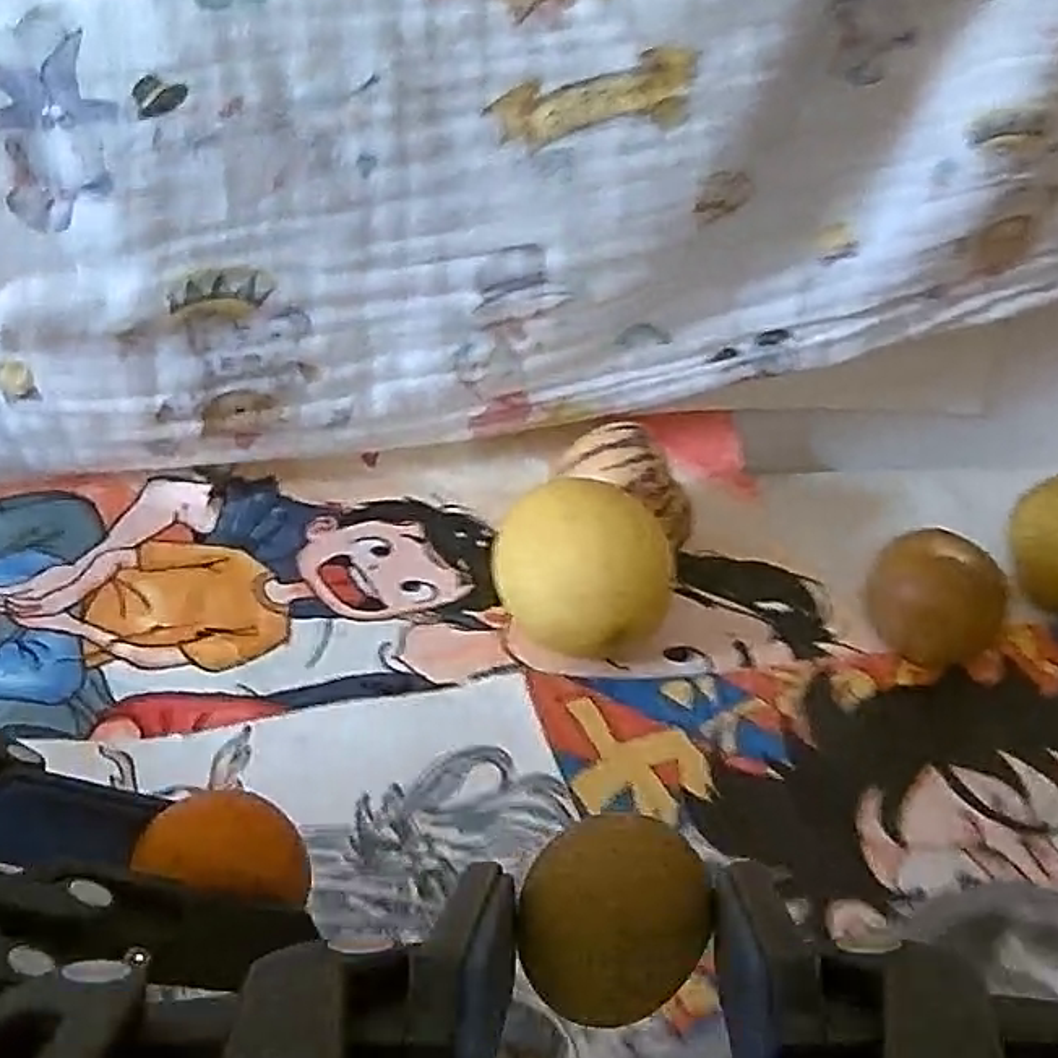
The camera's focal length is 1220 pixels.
Input: Find the true width of the big yellow fruit seen at (578, 550).
[A] 54 millimetres
[B] 37 millimetres
[C] 79 millimetres
Output: A
Input: How far does the camera sit from the big yellow fruit seen at (578, 550)?
[A] 371 millimetres
[B] 612 millimetres
[C] 1669 millimetres
[D] 1011 millimetres
Output: A
